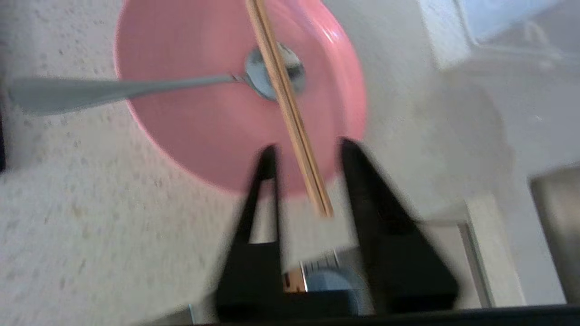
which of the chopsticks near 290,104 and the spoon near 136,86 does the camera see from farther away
the chopsticks
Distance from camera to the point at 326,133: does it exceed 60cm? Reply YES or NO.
NO
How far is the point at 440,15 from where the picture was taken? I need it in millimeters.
382mm
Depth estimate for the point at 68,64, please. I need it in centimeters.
19.7cm
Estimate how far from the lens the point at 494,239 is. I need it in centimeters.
39.4cm
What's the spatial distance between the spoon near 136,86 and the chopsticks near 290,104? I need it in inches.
4.4in
